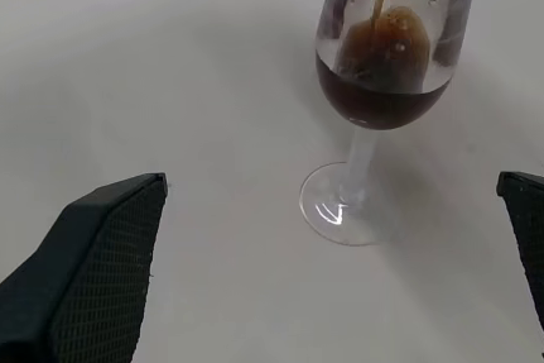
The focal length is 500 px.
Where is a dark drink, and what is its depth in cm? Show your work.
Pixel: (374, 109)
Opposite edges: (323, 88), (428, 109)
Apparent size = sqrt((428 - 323)^2 + (109 - 88)^2) = 107 px
Actual size ≈ 5.1 cm
Depth = focal length * actual size / apparent size = 500 * 5.1 / 107 = 23.8 cm
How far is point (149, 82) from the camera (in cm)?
41.0
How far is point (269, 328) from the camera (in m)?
0.276
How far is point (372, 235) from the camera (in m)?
0.322
